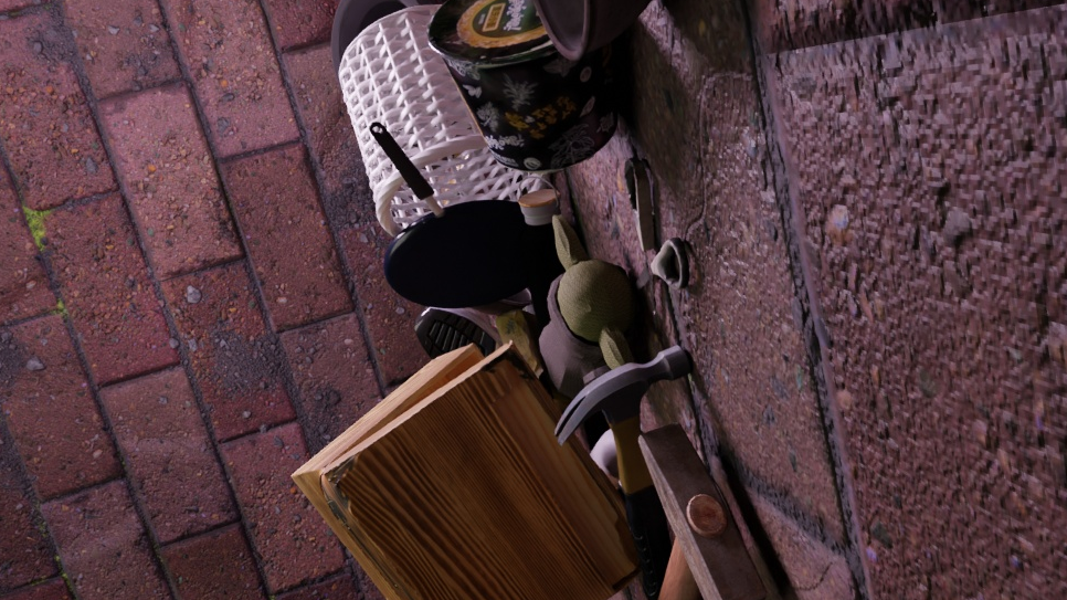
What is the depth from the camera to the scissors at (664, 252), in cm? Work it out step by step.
Edge pixels: (646, 161), (663, 283)
Physical size across the view ≈ 9.7 cm
Size in the image = √((663 − 646)² + (283 − 161)²) = 123 px
Focal length ≈ 1010 px
Distance from the camera = focal length × physical size ÷ size in the image = 1010 × 9.7 ÷ 123 = 79.7 cm
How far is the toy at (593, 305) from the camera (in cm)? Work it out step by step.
Edge pixels: (574, 231), (563, 396)
Physical size across the view ≈ 15.2 cm
Size in the image = √((574 − 563)² + (396 − 231)²) = 165 px
Distance from the camera = focal length × physical size ÷ size in the image = 1010 × 15.2 ÷ 165 = 93.0 cm
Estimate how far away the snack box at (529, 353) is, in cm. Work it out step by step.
Edge pixels: (513, 309), (561, 411)
Physical size across the view ≈ 13.5 cm
Size in the image = √((561 − 513)² + (411 − 309)²) = 113 px
Distance from the camera = focal length × physical size ÷ size in the image = 1010 × 13.5 ÷ 113 = 120.7 cm
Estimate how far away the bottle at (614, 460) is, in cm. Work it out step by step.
Edge pixels: (597, 441), (645, 485)
Physical size across the view ≈ 6.8 cm
Size in the image = √((645 − 597)² + (485 − 441)²) = 65 px
Distance from the camera = focal length × physical size ÷ size in the image = 1010 × 6.8 ÷ 65 = 105.7 cm
